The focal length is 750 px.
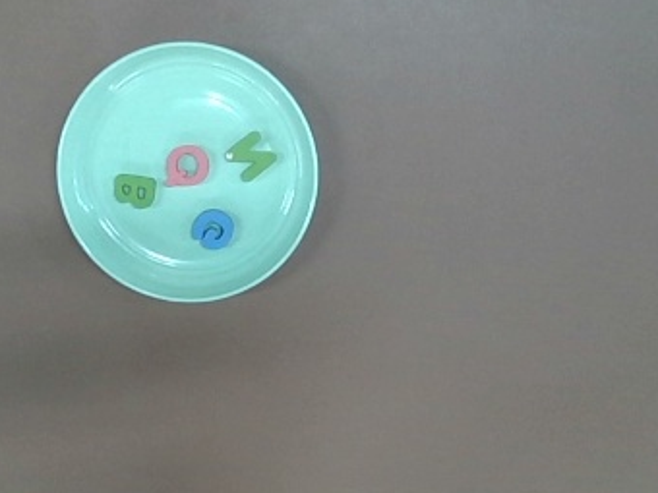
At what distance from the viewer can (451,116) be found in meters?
0.590

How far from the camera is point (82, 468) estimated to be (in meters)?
0.630

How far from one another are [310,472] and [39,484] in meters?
0.235

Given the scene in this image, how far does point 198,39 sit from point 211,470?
35.9cm

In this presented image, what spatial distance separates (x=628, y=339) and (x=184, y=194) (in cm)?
38.3

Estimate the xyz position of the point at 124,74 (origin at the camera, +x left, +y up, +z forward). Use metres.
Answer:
(0.154, 0.130, 0.556)

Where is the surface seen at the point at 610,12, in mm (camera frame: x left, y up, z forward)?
(-212, 177, 582)

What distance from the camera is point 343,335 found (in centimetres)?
62.1

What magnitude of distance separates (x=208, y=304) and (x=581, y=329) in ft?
1.011

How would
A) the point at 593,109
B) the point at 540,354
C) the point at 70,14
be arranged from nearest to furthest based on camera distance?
the point at 70,14
the point at 593,109
the point at 540,354

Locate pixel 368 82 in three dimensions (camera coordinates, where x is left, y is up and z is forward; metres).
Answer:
(-0.030, 0.127, 0.581)

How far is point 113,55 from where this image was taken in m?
0.564

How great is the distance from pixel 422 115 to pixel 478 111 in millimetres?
44

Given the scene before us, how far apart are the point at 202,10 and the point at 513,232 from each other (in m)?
0.300

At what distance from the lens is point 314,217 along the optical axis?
600 mm

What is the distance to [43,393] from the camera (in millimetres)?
614

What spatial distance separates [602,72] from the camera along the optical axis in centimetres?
59.1

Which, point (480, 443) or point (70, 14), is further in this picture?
point (480, 443)

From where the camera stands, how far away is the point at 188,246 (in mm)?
595

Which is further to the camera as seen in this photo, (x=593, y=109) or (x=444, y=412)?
(x=444, y=412)

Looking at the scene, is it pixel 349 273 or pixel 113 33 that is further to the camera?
pixel 349 273

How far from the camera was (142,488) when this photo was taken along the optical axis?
637mm

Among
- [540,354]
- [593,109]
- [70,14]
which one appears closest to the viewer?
[70,14]
